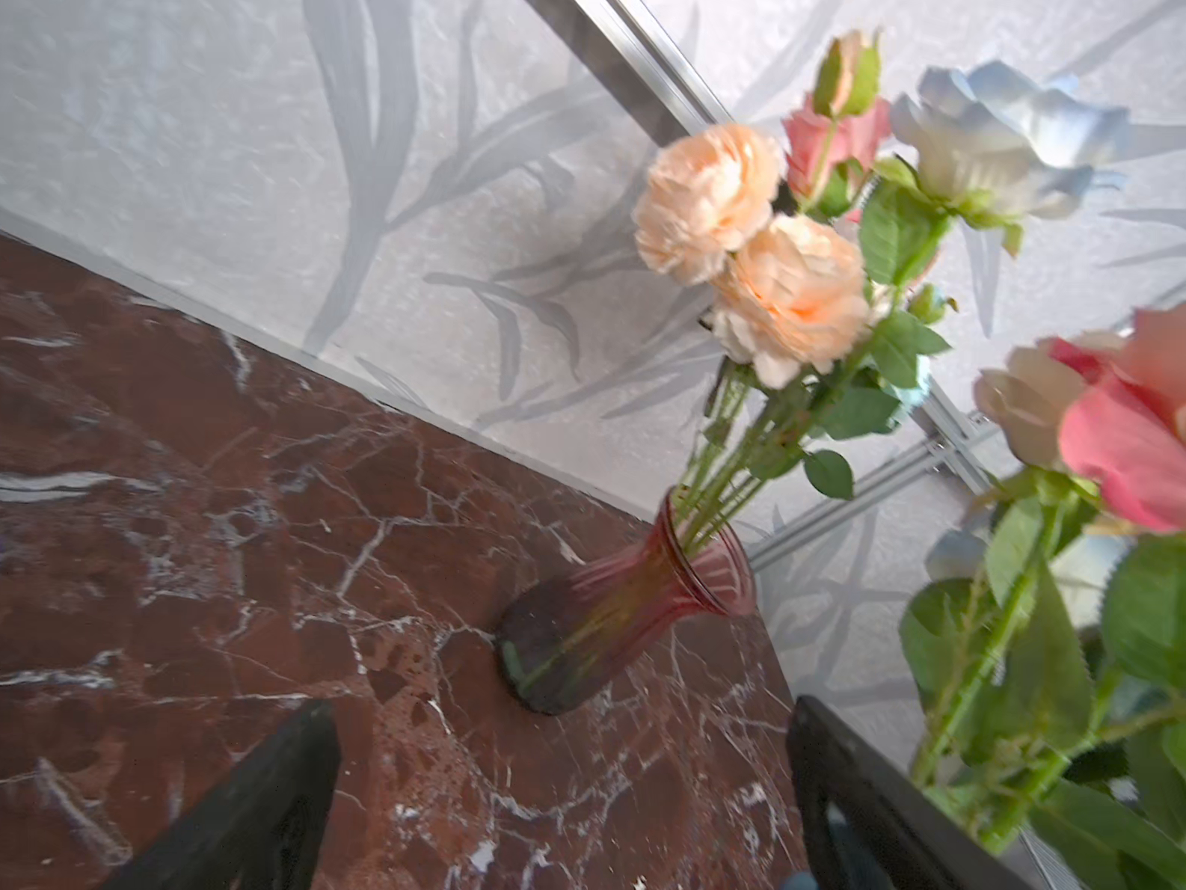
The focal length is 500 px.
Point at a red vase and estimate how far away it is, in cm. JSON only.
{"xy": [586, 620], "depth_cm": 40.1}
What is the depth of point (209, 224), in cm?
43.2
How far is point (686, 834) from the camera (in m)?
0.486
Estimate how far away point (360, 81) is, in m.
0.379
